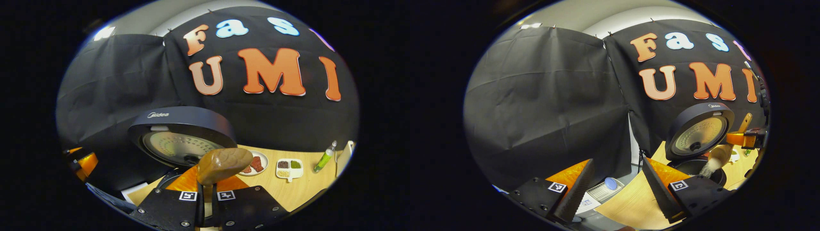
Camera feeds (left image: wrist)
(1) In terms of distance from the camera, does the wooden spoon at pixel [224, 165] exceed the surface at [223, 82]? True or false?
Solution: False.
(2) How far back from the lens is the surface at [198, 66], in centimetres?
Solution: 70.0
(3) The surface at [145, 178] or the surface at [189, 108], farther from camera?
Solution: surface at [145, 178]
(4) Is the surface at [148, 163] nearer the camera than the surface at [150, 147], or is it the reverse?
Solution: surface at [150, 147]
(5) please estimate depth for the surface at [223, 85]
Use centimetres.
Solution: 63.6
